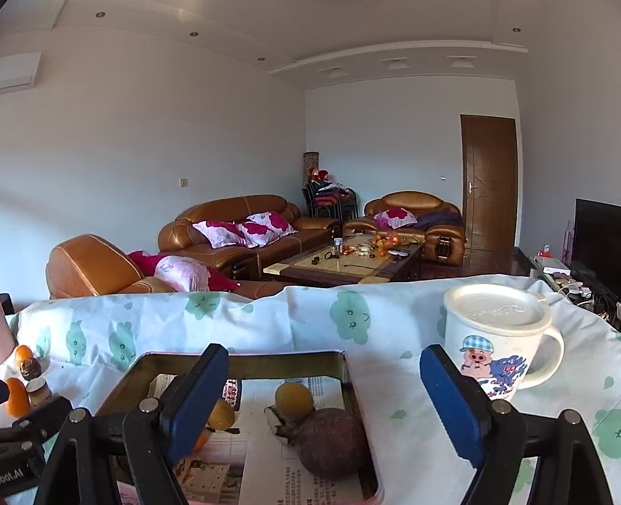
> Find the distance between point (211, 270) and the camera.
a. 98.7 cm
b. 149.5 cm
b. 149.5 cm
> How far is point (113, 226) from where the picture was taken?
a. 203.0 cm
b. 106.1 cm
a. 203.0 cm
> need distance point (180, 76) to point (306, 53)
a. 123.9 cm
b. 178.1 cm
b. 178.1 cm
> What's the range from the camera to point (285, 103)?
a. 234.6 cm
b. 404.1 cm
b. 404.1 cm
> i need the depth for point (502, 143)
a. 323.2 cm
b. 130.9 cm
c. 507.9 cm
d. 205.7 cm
a. 323.2 cm
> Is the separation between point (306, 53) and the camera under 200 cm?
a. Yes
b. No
b. No
